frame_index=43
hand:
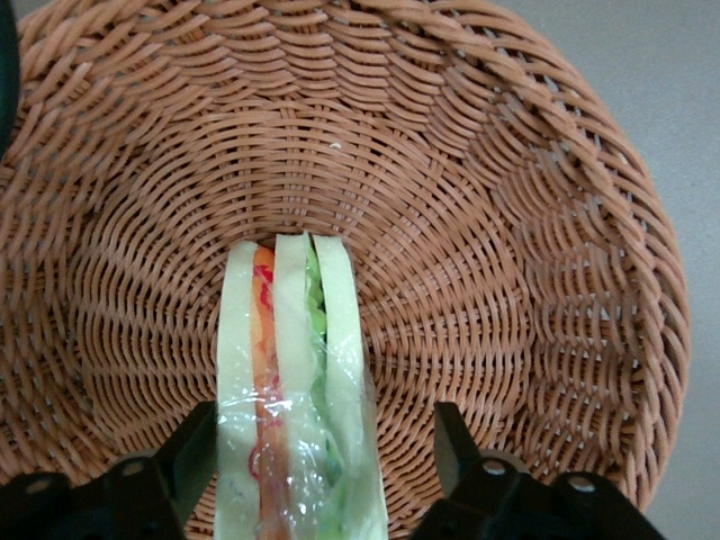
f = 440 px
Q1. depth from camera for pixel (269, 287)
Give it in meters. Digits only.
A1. 0.159

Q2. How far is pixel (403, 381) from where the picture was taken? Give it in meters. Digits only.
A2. 0.200

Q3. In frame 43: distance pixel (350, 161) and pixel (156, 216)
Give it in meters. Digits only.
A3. 0.089

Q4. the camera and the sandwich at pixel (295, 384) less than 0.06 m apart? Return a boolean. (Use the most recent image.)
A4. False

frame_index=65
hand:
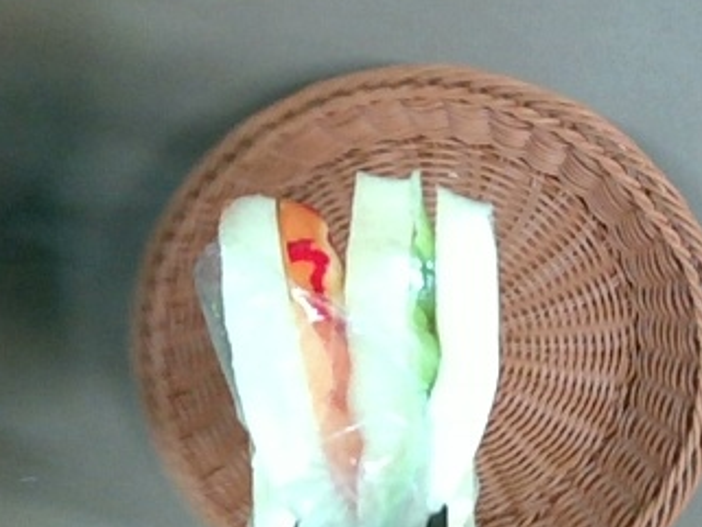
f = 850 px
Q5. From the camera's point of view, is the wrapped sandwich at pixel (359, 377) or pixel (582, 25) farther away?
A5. pixel (582, 25)

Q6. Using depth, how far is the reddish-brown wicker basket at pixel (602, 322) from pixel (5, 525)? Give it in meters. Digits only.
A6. 0.381

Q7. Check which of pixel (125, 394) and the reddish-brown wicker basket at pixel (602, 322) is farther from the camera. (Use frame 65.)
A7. pixel (125, 394)

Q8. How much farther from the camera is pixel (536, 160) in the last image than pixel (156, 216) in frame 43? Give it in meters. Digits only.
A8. 0.220

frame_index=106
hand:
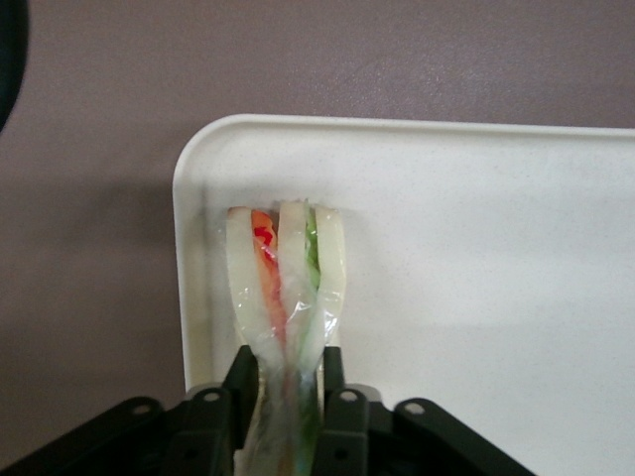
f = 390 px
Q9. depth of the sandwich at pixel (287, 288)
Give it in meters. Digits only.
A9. 0.148

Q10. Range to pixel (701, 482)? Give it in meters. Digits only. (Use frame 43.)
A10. 0.221

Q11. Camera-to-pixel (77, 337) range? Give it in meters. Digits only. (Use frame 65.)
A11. 0.500

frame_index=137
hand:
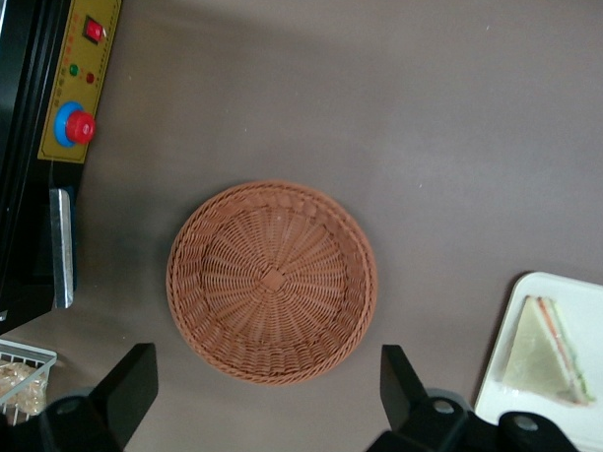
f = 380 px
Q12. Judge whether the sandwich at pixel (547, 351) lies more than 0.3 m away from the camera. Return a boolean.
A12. True

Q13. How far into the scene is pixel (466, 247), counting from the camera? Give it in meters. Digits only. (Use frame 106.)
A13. 0.192

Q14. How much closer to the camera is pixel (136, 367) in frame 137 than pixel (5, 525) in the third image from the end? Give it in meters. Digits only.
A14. 0.413

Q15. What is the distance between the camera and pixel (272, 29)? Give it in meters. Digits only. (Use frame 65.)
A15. 0.437

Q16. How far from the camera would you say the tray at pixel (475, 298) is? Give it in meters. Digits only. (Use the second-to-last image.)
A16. 0.198

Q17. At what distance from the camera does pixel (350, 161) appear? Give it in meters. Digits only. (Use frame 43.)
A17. 0.181

